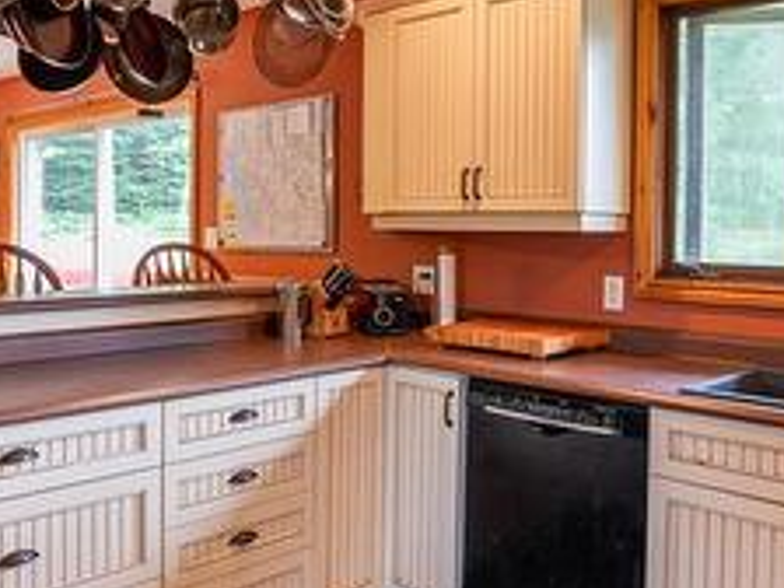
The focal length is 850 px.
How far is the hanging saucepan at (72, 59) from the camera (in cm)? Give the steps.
Edge pixels: (17, 51), (104, 50)
Actual size: about 24.5 cm
Size in the image = sqrt((104 - 17)^2 + (51 - 50)^2) = 87 px
Depth = focal length * actual size / size in the image = 850 * 24.5 / 87 = 239.4 cm
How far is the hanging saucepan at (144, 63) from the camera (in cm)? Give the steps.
Edge pixels: (148, 9), (148, 106)
Actual size: about 29.9 cm
Size in the image = 106 - 9 = 97 px
Depth = focal length * actual size / size in the image = 850 * 29.9 / 97 = 262.0 cm
